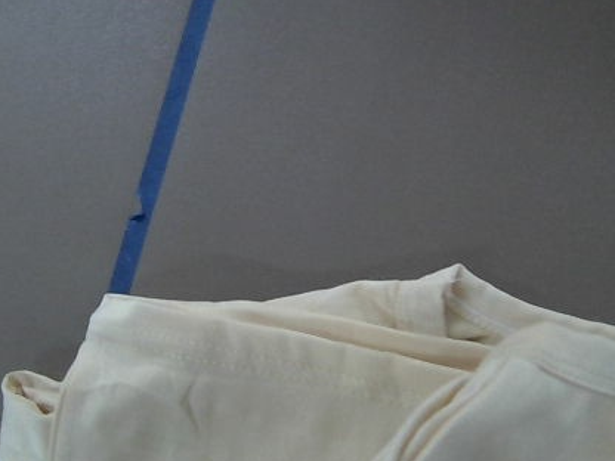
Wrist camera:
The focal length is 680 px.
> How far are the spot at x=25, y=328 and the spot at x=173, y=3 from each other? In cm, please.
15.7 cm
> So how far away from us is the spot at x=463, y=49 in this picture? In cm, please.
27.5 cm
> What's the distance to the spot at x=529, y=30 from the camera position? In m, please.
0.270 m
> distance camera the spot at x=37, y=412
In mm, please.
277 mm
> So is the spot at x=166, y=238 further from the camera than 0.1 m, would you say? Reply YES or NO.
YES
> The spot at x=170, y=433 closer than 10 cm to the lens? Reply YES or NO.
NO
